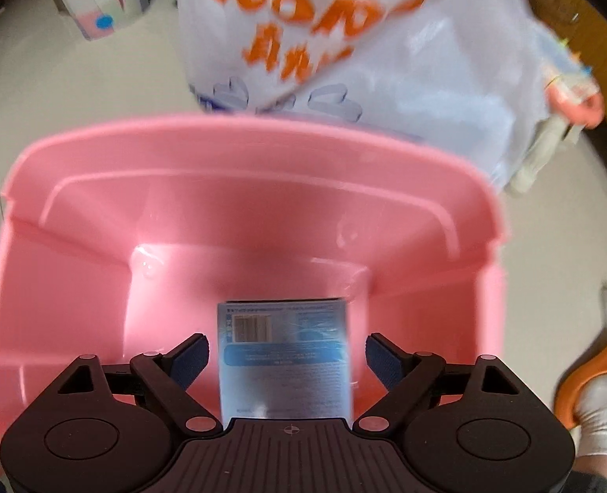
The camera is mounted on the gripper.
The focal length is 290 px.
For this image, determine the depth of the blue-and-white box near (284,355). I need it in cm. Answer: 16.6 centimeters
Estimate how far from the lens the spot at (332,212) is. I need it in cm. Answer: 17.5 centimeters
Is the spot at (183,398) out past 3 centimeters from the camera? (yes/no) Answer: yes
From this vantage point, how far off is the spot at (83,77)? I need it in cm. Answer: 32.3 centimeters
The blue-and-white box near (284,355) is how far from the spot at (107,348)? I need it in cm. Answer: 16.0 centimeters
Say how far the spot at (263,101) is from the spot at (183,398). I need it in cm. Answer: 24.4 centimeters
